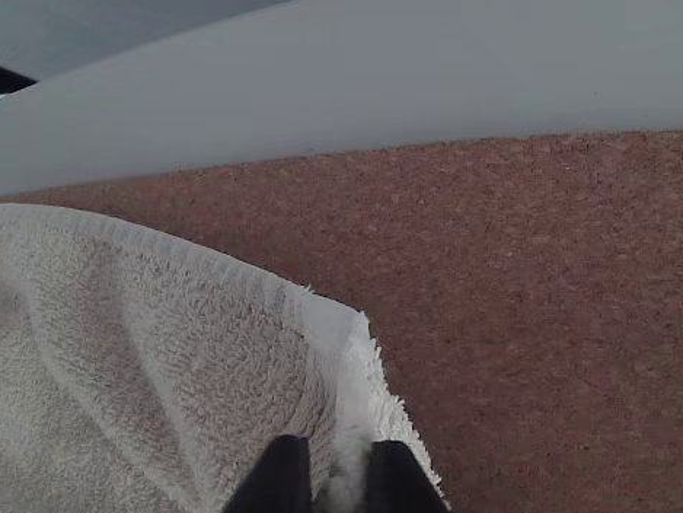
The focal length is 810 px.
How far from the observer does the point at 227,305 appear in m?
0.20

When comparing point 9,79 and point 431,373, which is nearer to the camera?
point 431,373

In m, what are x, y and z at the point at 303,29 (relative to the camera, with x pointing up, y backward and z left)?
(0.070, -0.239, 0.012)

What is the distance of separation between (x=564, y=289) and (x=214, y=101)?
0.453ft

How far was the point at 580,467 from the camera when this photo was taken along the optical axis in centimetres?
15.6

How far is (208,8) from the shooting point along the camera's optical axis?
79.8 centimetres

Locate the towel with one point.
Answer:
(99, 372)

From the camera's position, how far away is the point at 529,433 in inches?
6.48

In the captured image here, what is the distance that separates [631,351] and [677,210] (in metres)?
0.03

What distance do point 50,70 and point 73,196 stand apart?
78.9 centimetres

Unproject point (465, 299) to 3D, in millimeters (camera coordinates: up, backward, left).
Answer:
(-10, -181, -28)

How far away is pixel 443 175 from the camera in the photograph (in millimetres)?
191

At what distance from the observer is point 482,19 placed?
20.1 centimetres

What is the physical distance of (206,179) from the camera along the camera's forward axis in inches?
9.41

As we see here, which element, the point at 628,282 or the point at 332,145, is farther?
the point at 332,145

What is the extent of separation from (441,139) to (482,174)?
0.066ft

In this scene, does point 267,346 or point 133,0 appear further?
point 133,0

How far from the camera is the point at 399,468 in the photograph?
0.266 feet
